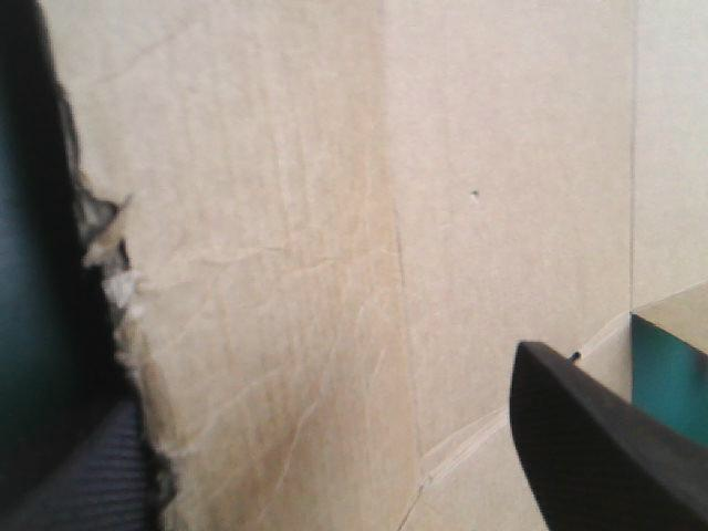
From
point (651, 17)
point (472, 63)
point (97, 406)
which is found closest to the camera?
point (97, 406)

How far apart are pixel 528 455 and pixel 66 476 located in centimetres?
8.3

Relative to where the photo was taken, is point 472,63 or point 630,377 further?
point 630,377

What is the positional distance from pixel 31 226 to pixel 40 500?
51 mm

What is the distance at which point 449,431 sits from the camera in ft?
0.62

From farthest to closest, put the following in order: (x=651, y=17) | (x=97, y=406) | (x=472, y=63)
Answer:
(x=651, y=17) > (x=472, y=63) > (x=97, y=406)

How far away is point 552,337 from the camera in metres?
0.23

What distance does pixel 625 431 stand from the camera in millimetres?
82

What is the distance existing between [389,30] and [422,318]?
0.281ft

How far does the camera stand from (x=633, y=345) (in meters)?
0.29

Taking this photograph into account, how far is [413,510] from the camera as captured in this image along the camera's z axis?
0.18 m

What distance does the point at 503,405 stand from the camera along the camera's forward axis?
211 millimetres

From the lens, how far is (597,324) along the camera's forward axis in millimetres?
257

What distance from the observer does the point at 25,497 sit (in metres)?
0.06

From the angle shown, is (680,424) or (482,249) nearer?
(482,249)

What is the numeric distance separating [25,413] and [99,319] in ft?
0.07

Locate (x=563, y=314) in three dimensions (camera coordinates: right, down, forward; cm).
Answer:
(9.1, 3.3, 23.5)

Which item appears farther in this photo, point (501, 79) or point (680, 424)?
point (680, 424)

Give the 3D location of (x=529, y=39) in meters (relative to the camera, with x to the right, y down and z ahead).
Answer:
(0.063, -0.070, 0.195)

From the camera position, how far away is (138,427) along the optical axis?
94 millimetres

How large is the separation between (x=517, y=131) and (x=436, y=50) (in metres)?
0.05

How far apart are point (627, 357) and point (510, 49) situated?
0.18 m

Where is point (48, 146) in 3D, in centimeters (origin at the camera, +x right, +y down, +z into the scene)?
(-5.3, -1.6, 9.8)
